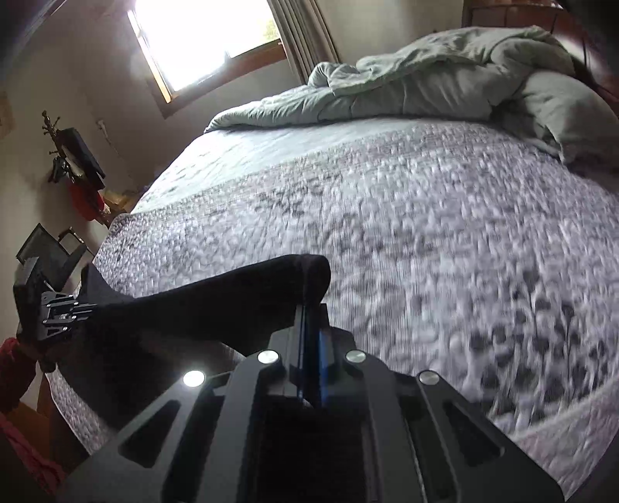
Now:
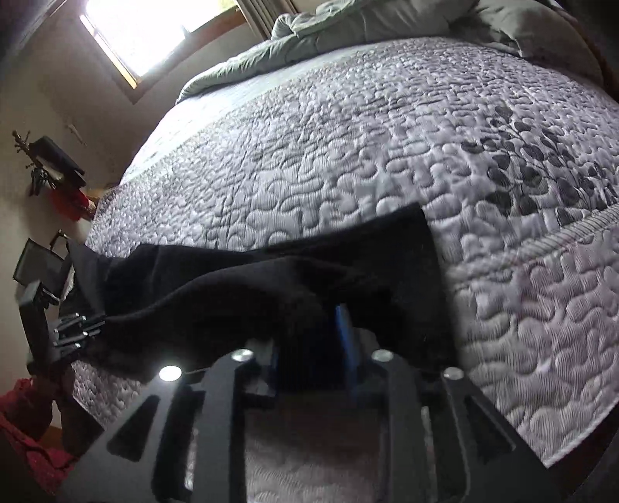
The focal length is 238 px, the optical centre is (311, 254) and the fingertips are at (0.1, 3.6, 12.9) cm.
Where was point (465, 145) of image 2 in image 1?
[474, 337]
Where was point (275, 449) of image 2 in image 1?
out of view
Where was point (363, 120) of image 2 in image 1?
[383, 266]
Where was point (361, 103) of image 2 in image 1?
[386, 233]
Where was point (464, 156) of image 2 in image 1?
[468, 357]
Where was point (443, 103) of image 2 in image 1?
[471, 259]
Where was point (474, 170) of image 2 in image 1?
[470, 375]
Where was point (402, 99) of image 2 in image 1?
[430, 240]
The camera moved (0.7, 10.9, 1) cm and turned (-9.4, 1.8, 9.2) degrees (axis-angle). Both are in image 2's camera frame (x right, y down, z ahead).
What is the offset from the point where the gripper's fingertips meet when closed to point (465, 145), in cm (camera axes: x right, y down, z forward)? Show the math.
Same point in image 1: (474, 337)
Lens distortion: too large to triangulate
Estimated depth: about 15.1 cm
Right of the camera: about 12.8 cm
Down from the camera: about -9.0 cm
From the fingertips = (right, down, depth) - fingertips = (12.8, -9.0, 15.1) - (0.1, 3.6, 12.9) = (12.7, -12.6, 2.2) cm
Between the fingers? no
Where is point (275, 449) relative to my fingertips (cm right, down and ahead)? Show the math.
Same point in image 1: out of view, so can't triangulate
Estimated depth: about 10.7 cm
Right of the camera: about -2.2 cm
Down from the camera: about 11.9 cm
From the fingertips = (right, down, depth) - fingertips = (-2.2, 11.9, 10.7) - (0.1, 3.6, 12.9) = (-2.3, 8.3, -2.2) cm
Between the fingers? no
